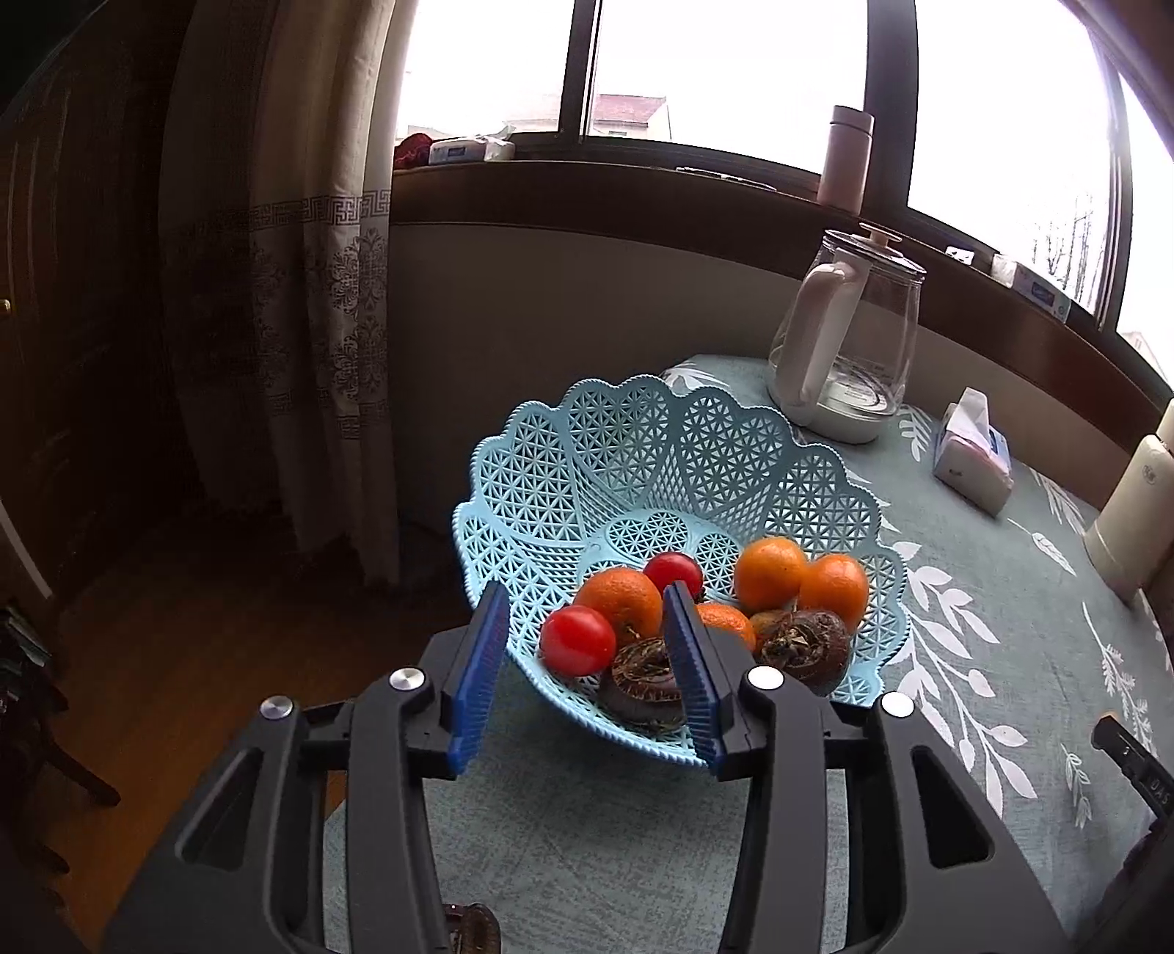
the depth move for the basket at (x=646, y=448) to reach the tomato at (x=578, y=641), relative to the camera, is closer
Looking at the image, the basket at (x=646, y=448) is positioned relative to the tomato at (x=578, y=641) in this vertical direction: up.
